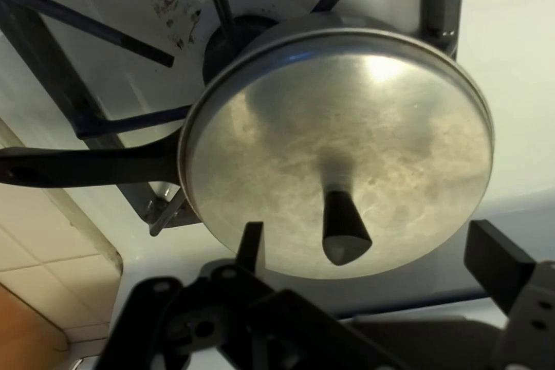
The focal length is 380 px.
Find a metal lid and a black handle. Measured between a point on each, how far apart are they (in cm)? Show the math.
Metal lid: pixel (346, 109), depth ≈ 16.1 cm
Black handle: pixel (346, 238), depth ≈ 16.5 cm
Difference in the image plane ≈ 5.5 cm
Depth difference = 16.5 - 16.1 = 0.4 cm
Distance = √(difference in the image plane² + depth difference²) = √(5.5² + 0.4²) = 5.5 cm
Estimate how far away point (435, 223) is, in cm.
20.9
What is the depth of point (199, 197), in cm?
19.6
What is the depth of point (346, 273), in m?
0.240
